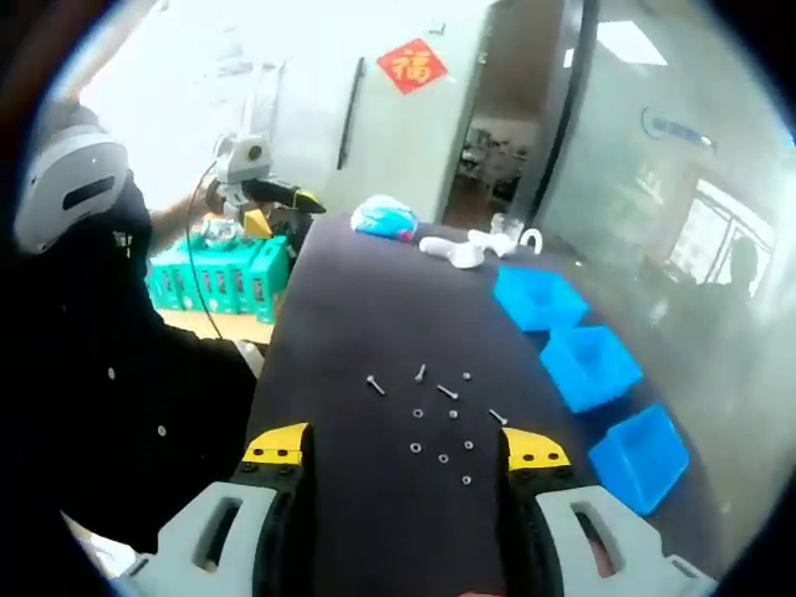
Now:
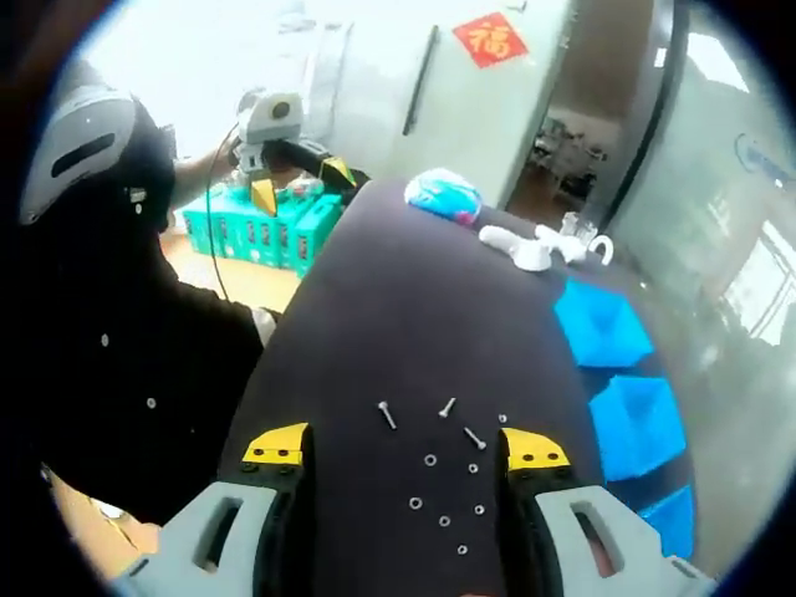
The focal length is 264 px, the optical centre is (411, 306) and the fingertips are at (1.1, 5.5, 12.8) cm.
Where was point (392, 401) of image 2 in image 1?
[377, 376]
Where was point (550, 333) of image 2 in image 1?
[495, 316]
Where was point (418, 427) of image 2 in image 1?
[402, 392]
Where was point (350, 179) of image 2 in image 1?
[321, 204]
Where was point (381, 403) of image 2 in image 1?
[368, 377]
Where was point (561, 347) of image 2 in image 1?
[507, 324]
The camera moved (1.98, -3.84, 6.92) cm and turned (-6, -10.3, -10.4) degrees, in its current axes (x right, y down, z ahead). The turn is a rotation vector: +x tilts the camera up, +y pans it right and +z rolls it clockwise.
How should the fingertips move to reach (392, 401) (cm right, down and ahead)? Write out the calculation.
Same point in image 1: (377, 376)
Lens distortion: small
Without the rotation = (377, 376) rotated by (6, 10.3, 10.4) degrees = (415, 344)
Disparity in y = 344 − 401 = -57 px
Pixels from centre = 344 − 306 = 38 px
Depth = (focal length × move down − pixels from centre × move ahead) / disparity = (264 × (-3.84) − 38 × 6.92) / (-57) = (-1013.76 − 262.96) / (-57) = -1276.72 / (-57) = 22.4 cm
Right of the camera ≈ -1.7 cm
Down from the camera ≈ 8.4 cm
From the fingertips = (right, down, depth) − fingertips = (-1.7, 8.4, 22.4) − (1.1, 5.5, 12.8) = (-2.8, 2.9, 9.6) cm
Between the fingers? no
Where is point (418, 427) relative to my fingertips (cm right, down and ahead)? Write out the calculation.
Same point in image 1: (402, 392)
Lens distortion: too large to triangulate
Depth ≈ 20.6 cm
Right of the camera ≈ 0.6 cm
Down from the camera ≈ 10.1 cm
From the fingertips = (right, down, depth) − fingertips = (0.6, 10.1, 20.6) − (1.1, 5.5, 12.8) = (-0.5, 4.6, 7.8) cm
Between the fingers? no
